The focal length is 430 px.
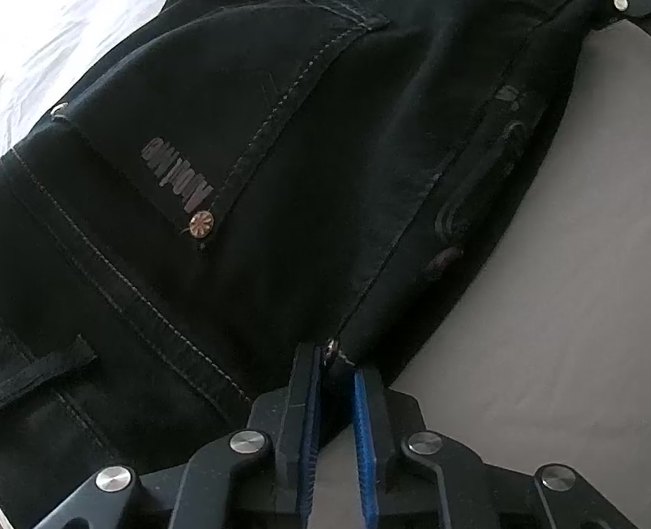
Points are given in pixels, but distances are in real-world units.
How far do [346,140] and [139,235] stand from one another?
0.257ft

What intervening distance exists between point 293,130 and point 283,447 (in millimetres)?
106

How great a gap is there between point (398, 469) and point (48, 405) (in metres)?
0.117

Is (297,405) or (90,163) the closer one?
(297,405)

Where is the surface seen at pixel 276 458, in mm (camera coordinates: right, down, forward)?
(-9, 35, 73)

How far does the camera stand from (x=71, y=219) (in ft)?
0.446

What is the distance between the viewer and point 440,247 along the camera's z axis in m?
0.128

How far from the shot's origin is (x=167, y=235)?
0.459ft

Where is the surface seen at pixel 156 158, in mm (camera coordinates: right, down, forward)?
(-62, -38, 146)

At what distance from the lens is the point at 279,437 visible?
0.078 m

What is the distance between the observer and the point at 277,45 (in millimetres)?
161

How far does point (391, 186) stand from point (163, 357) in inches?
3.58

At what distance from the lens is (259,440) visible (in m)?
0.073

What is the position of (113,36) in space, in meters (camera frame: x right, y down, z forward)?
(-0.158, -0.166, 0.259)

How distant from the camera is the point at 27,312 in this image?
0.128 m

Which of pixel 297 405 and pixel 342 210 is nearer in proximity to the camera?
pixel 297 405

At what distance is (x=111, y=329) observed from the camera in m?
0.129

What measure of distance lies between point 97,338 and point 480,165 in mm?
139

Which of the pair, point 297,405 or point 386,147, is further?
point 386,147

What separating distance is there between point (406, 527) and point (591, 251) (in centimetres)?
11.9

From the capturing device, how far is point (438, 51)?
0.483 ft
